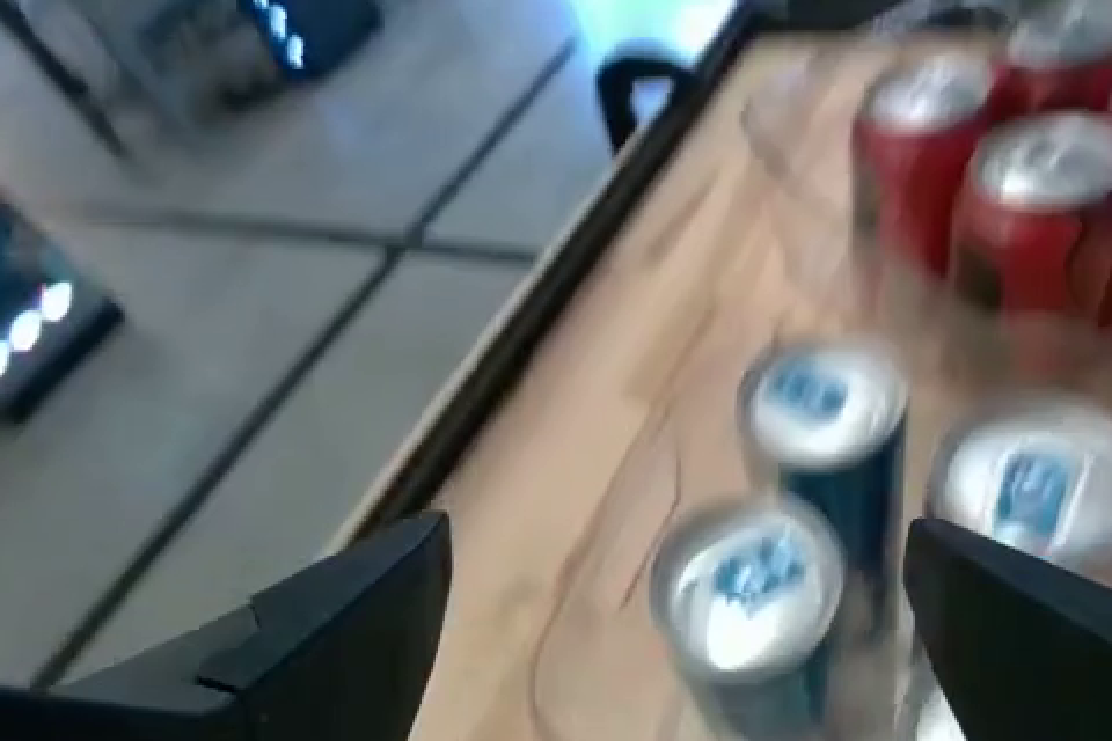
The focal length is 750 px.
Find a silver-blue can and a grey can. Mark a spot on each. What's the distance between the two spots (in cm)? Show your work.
Silver-blue can: at (825, 392), depth ≈ 23.5 cm
Grey can: at (749, 566), depth ≈ 20.5 cm
Difference across the image ≈ 5.7 cm
Depth difference = 23.5 - 20.5 = 3.0 cm
Distance = √(difference across the image² + depth difference²) = √(5.7² + 3.0²) = 6.4 cm
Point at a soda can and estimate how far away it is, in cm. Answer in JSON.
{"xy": [1066, 59], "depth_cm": 33.7}
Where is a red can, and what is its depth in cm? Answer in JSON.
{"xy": [923, 119], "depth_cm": 35.8}
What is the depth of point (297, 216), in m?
2.512
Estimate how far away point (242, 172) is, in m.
2.843
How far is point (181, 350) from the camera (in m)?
2.200
